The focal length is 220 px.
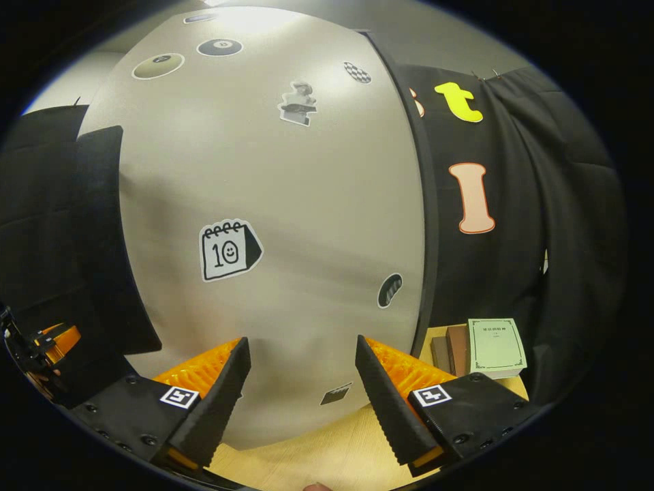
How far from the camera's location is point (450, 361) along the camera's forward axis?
452 mm

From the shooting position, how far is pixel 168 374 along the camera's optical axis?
0.227 ft

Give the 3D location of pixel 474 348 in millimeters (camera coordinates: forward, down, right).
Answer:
(405, 289, 391)

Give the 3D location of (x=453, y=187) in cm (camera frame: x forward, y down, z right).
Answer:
(69.2, -24.2, 47.8)

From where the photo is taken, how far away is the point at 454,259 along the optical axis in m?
0.72

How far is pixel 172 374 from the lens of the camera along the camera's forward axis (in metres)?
0.07

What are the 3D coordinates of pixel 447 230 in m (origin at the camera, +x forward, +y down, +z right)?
(0.713, -0.065, 0.444)

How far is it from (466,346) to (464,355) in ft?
0.13

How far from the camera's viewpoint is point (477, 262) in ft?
2.30

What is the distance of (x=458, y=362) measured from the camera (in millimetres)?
415

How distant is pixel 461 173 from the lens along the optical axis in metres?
0.68

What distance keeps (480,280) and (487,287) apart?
5.4cm

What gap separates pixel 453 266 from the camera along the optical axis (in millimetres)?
722

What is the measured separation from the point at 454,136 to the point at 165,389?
101.6 cm

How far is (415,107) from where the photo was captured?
0.23 metres
